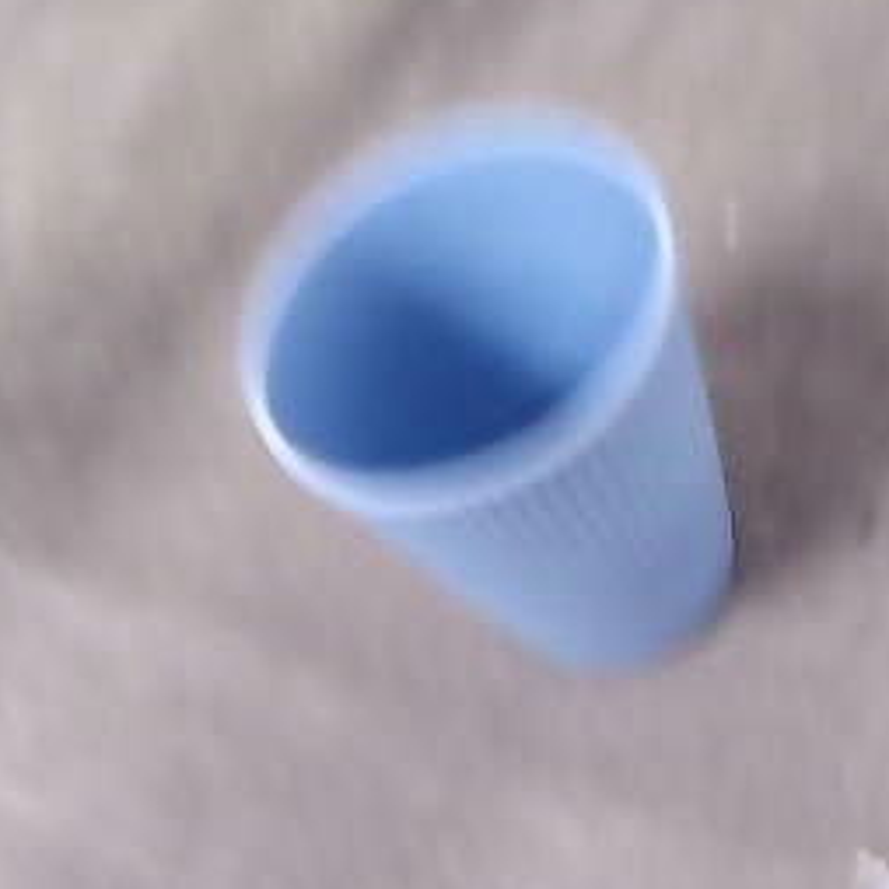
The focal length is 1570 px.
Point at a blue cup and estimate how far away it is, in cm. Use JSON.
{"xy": [474, 369], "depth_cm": 34.4}
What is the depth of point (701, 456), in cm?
30.6
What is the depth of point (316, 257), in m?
0.303
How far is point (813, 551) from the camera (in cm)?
34.8
